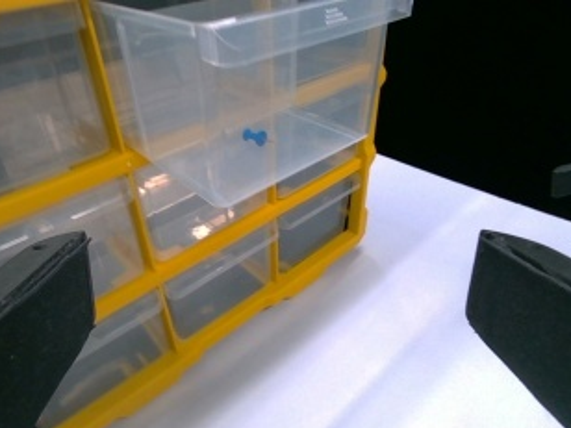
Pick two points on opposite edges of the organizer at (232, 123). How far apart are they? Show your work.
True size ≈ 13.6 cm
Edges: (121, 103), (369, 103)
Size in pixels = 369 − 121 = 248 px
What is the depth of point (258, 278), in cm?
39.4
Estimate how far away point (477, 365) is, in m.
0.343
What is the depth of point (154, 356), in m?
0.342
